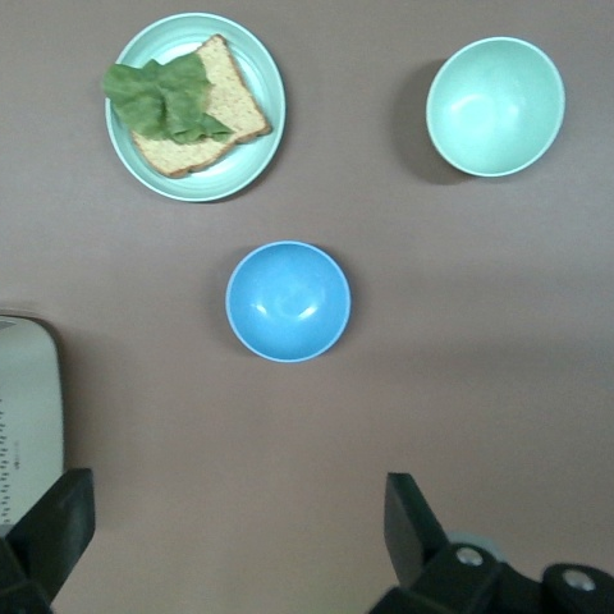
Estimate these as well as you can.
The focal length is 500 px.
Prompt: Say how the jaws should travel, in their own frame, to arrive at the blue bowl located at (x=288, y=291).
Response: right 1.2 inches, up 2.0 inches, forward 17.2 inches

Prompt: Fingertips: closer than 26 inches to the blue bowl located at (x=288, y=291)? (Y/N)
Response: Y

